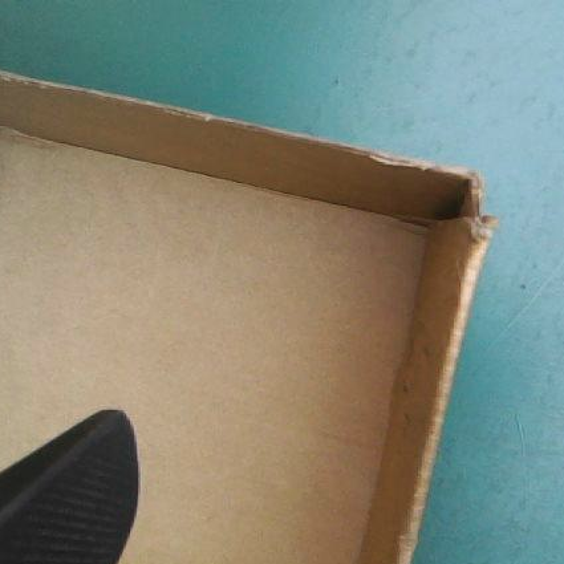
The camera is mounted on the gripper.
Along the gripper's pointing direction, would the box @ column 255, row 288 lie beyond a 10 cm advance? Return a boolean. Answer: true
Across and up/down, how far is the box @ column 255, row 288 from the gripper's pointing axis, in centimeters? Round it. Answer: left by 5 cm, down by 2 cm
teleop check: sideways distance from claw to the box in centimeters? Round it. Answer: left by 5 cm
